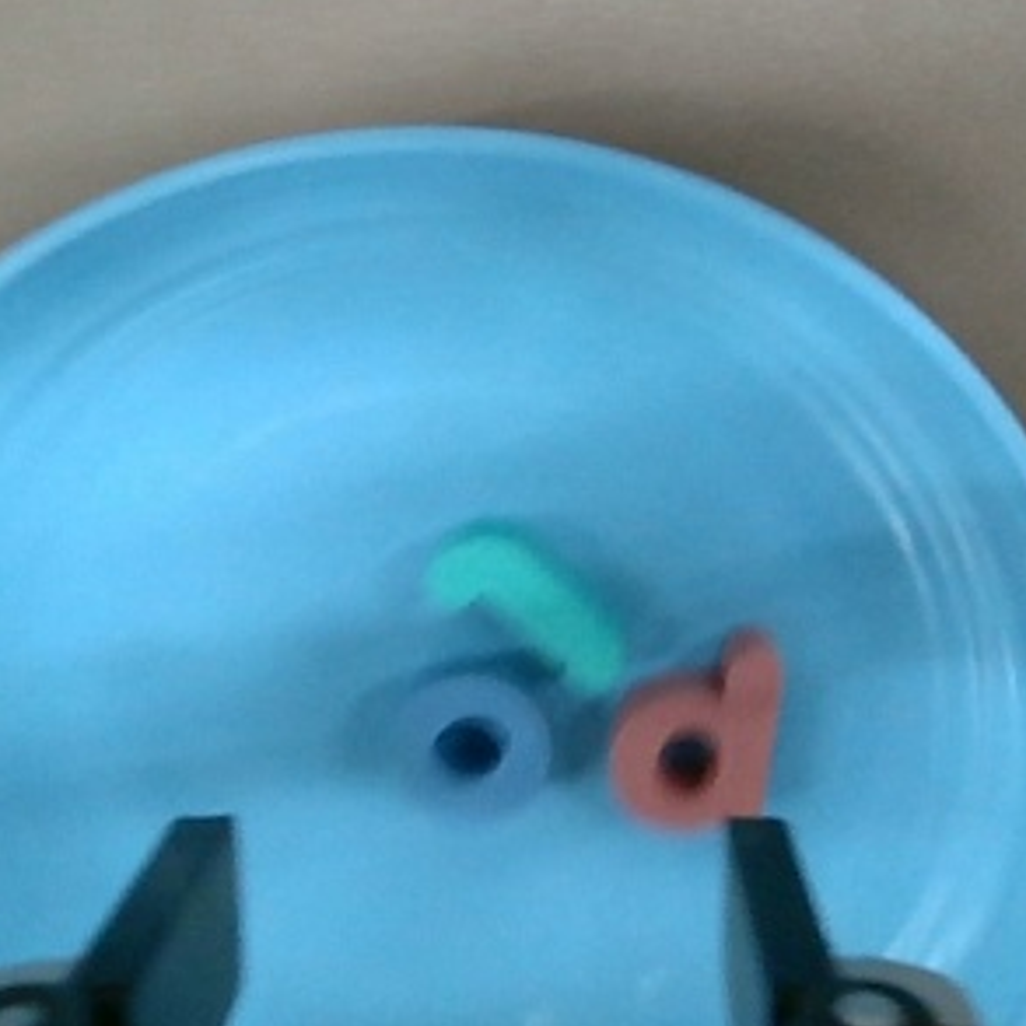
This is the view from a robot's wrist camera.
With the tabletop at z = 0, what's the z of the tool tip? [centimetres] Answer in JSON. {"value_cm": 4.9}
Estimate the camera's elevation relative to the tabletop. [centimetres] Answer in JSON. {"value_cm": 19.3}
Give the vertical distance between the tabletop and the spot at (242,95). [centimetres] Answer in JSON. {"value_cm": 0.0}
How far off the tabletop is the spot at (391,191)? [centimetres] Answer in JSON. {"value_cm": 1.6}
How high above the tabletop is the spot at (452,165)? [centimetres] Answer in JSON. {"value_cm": 1.9}
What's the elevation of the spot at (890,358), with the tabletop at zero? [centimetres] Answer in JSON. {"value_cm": 2.1}
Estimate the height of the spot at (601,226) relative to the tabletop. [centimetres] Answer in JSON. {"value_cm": 1.5}
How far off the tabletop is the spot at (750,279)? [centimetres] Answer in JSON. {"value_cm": 1.7}
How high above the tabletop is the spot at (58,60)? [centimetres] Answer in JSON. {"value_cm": 0.0}
